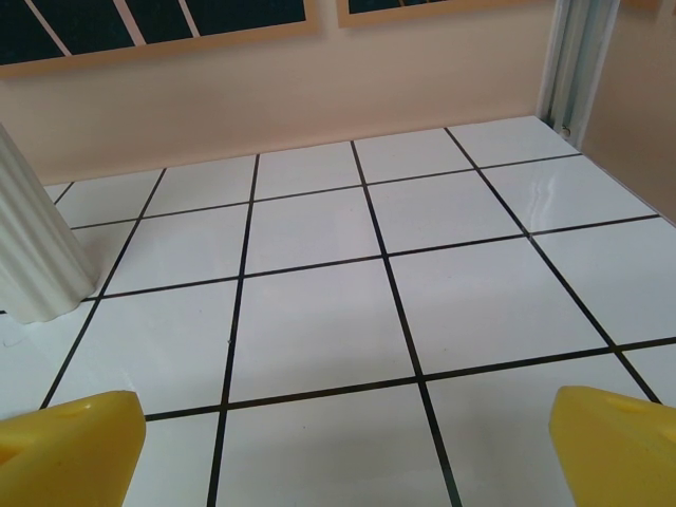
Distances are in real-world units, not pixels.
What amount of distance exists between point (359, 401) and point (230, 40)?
0.369 metres

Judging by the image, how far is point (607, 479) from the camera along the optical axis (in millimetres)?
75

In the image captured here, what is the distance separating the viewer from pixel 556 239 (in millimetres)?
281

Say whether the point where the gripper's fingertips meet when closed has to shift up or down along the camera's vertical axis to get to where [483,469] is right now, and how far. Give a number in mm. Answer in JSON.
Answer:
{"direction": "down", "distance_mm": 54}

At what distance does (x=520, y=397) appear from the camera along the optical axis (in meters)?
0.195

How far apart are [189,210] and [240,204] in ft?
0.149

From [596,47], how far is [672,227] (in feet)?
0.754

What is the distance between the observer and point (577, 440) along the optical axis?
0.274 ft

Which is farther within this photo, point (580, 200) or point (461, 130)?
point (461, 130)

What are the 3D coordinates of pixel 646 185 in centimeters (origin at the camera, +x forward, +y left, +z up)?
(35.9, -26.9, 6.3)

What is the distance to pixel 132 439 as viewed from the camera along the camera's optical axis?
3.53 inches

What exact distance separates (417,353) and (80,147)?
0.439 m

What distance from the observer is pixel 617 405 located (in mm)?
78

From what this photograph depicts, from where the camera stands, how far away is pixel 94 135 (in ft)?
1.482

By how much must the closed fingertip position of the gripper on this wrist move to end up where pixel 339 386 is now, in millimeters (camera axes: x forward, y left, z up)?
(118, 1, -31)

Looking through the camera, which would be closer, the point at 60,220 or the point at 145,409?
the point at 145,409

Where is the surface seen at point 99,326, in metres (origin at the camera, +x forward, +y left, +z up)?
(0.264, 0.152, -0.044)

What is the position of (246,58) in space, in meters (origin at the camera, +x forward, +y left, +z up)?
(0.419, 0.092, 0.201)

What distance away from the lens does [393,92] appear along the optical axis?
447mm

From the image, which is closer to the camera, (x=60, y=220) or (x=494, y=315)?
(x=494, y=315)

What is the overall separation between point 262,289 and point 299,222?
78 millimetres

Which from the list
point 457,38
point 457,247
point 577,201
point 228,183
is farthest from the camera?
point 457,38

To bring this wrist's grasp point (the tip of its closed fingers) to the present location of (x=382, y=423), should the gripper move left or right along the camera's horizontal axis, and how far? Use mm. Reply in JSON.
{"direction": "right", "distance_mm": 19}

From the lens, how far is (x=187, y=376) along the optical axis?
0.227 meters

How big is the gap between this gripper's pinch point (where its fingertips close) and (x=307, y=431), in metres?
0.113

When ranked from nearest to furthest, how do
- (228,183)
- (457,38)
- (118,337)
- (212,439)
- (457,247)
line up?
1. (212,439)
2. (118,337)
3. (457,247)
4. (228,183)
5. (457,38)

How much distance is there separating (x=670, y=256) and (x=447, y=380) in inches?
6.76
